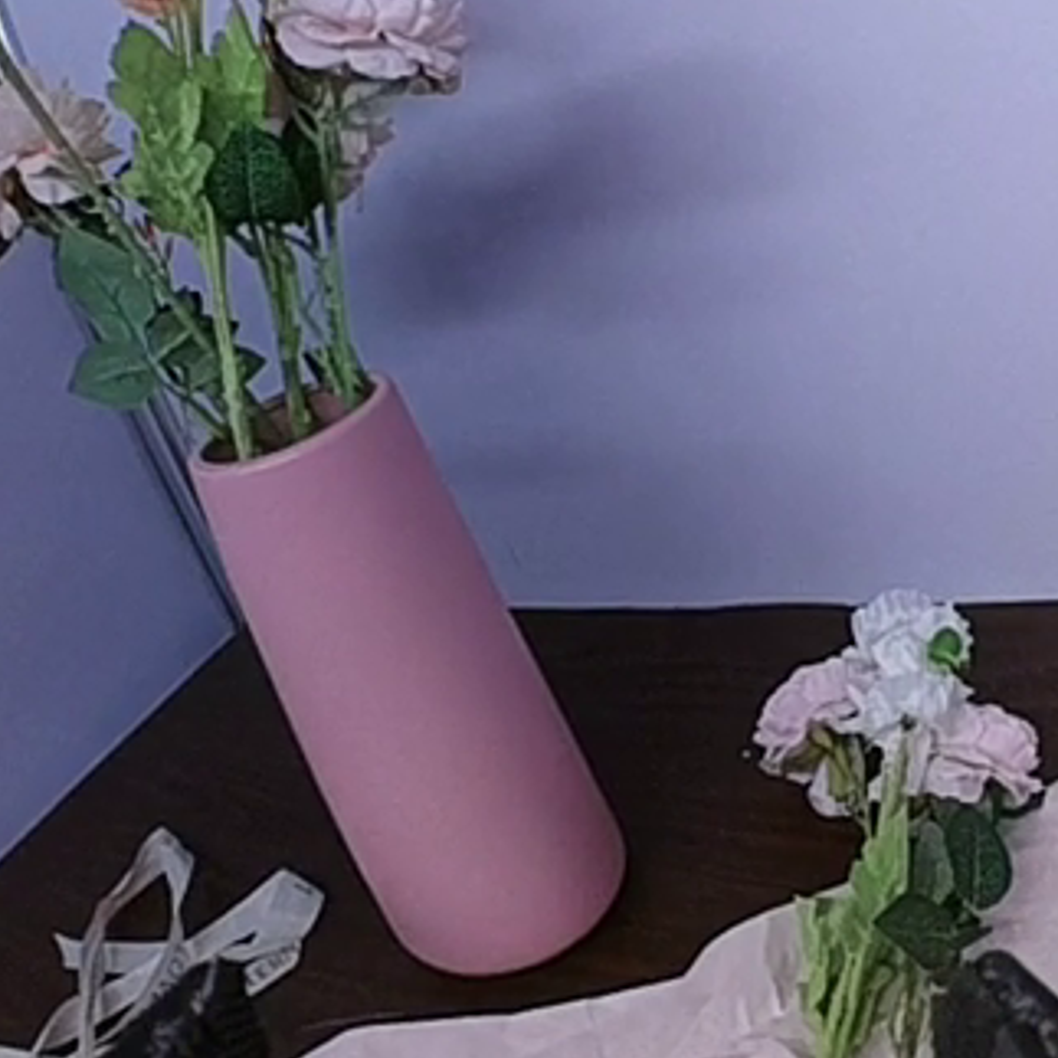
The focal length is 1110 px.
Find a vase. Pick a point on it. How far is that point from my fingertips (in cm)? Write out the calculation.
Where the fingertips would meet: pixel (600, 1024), depth ≈ 9.2 cm
Vase: pixel (447, 761), depth ≈ 43.1 cm
Ahead = object depth − fingertip depth = 43.1 − 9.2 = 33.9 cm
Right of the fingertips ≈ -5.6 cm
Down from the fingertips ≈ 7.9 cm
Straight-line distance = √(ahead² + right² + down²) = √(33.9² + (-5.6)² + 7.9²) = 35.3 cm
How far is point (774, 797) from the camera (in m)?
0.539
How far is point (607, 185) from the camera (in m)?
0.631
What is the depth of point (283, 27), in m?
0.378
